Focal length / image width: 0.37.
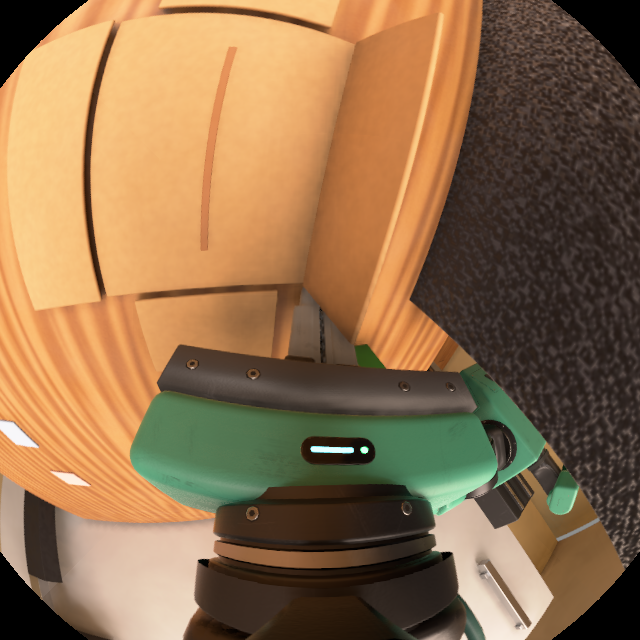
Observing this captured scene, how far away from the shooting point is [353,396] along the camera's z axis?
0.070 meters

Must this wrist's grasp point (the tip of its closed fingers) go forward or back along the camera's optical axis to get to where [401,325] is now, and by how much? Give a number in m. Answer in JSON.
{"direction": "forward", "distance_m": 0.073}

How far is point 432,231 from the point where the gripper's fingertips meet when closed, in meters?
0.114

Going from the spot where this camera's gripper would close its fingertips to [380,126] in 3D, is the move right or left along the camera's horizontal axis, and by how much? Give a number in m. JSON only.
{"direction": "right", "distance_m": 0.026}

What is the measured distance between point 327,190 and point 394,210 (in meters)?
0.051

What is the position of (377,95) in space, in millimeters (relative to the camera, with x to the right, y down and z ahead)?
(24, -95, 67)

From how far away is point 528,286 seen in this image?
0.112 m

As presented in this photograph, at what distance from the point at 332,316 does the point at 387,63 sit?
129mm

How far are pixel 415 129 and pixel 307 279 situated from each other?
0.103 m

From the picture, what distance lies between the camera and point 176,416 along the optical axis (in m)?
0.051

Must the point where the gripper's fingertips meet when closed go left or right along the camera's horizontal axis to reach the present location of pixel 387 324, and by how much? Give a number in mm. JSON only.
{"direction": "right", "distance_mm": 67}

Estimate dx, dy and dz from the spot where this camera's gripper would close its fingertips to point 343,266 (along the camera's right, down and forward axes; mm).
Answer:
(13, -10, -55)

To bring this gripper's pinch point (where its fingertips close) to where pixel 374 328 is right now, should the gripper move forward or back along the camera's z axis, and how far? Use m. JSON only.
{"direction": "forward", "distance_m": 0.056}

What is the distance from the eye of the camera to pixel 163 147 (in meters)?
0.073

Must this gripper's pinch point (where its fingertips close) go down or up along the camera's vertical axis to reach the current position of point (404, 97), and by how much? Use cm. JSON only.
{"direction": "up", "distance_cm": 6.8}

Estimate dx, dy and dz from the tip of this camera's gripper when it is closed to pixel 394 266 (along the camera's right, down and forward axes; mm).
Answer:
(62, -28, 19)

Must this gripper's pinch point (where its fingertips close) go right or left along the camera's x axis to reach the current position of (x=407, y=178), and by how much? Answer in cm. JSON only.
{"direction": "right", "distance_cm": 3.2}

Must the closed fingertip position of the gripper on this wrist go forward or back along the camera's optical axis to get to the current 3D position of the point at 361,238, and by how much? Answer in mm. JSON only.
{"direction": "back", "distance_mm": 70}

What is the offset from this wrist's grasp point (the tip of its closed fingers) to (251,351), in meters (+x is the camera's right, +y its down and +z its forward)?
(-0.048, 0.038, 0.001)

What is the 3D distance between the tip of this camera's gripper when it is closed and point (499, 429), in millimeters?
492
